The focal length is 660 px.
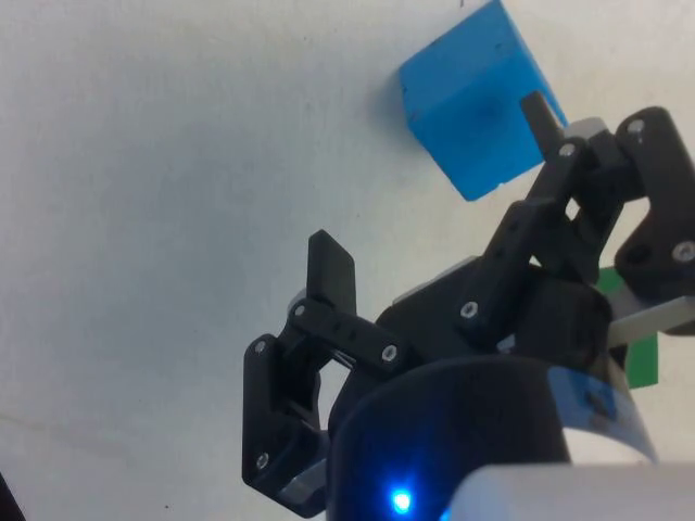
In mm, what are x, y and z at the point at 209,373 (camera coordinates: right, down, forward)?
(-93, 67, 435)

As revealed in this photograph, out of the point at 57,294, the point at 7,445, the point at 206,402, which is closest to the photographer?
the point at 57,294

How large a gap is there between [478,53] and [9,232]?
26.0 centimetres

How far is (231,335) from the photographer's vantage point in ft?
1.346

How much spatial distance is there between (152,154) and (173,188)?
0.068 ft

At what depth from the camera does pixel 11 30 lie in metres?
0.283

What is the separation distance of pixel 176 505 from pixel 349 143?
370 millimetres

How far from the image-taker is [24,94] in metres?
0.303

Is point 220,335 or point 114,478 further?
point 114,478

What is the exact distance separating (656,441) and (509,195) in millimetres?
260

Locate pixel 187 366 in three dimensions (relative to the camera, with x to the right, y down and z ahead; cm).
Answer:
(-10.5, 6.1, 43.0)

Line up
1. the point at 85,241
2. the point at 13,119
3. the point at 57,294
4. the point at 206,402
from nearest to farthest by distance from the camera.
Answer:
the point at 13,119, the point at 85,241, the point at 57,294, the point at 206,402

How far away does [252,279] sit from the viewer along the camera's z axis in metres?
0.378

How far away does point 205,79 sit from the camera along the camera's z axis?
297 mm

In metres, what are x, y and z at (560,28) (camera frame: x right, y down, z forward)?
(0.089, -0.103, 0.281)

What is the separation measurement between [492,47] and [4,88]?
0.215m

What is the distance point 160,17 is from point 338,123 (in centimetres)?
8.9

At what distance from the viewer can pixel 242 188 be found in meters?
0.337

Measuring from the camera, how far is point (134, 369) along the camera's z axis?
0.432 meters

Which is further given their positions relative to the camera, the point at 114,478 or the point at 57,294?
the point at 114,478

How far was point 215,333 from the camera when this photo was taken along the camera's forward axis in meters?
0.409

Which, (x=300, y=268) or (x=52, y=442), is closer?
(x=300, y=268)

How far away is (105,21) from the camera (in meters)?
0.280
